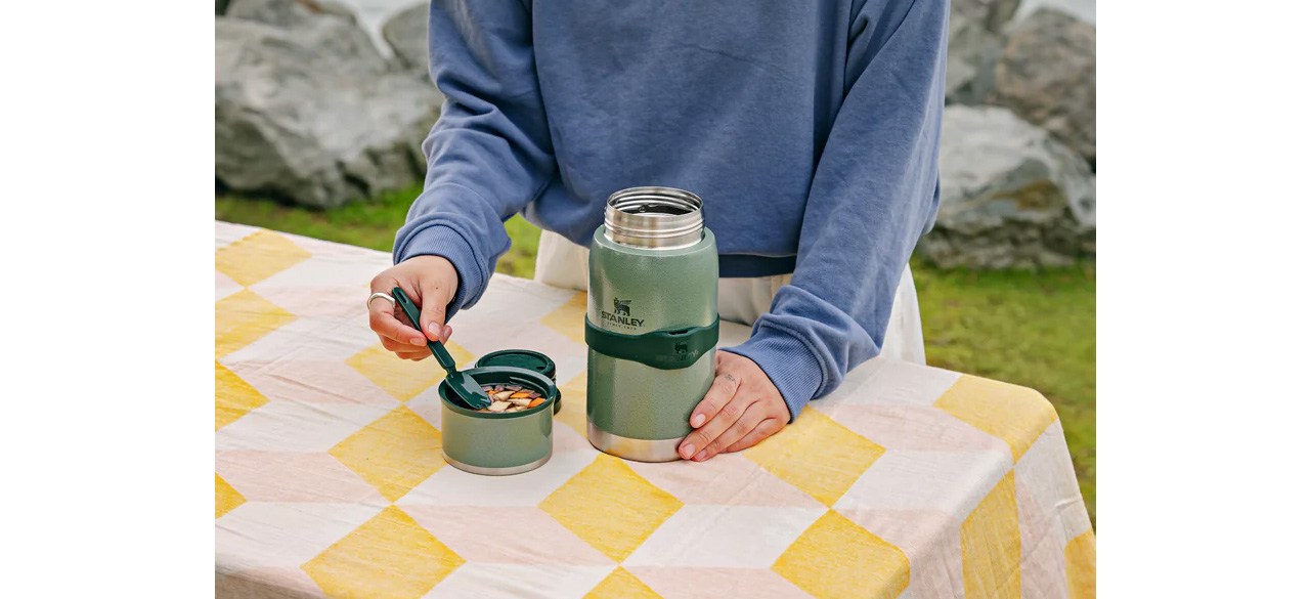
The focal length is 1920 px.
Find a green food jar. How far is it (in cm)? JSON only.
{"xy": [650, 322], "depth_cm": 149.7}
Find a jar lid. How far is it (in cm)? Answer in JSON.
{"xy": [520, 360], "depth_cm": 161.6}
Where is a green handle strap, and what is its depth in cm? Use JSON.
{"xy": [656, 345], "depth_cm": 150.5}
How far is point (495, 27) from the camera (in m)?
1.74
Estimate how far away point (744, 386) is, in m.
1.56
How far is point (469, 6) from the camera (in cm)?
174.2
